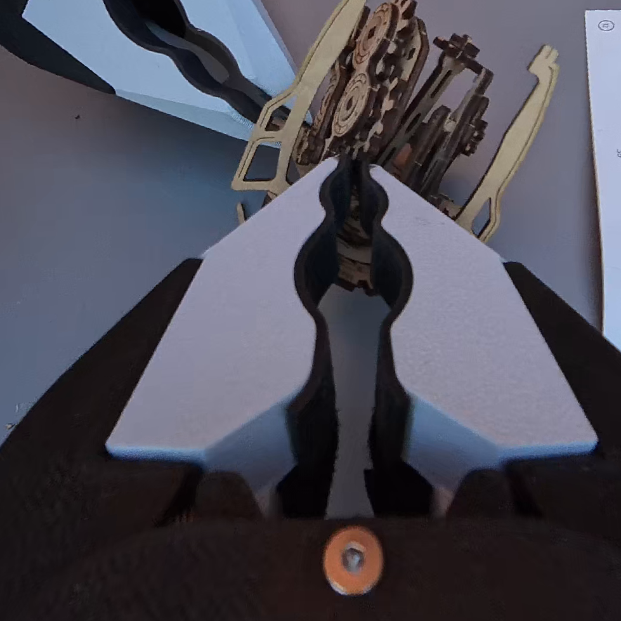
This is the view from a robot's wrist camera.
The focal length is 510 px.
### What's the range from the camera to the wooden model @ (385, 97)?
I'd say 0.130 m.

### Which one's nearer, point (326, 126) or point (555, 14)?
It looks like point (326, 126) is nearer.

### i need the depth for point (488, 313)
About 0.083 m from the camera.

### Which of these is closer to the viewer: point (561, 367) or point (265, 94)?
Point (561, 367) is closer.

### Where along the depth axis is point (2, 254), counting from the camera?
That's 0.226 m.

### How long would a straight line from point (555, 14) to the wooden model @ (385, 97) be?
They're about 0.133 m apart.

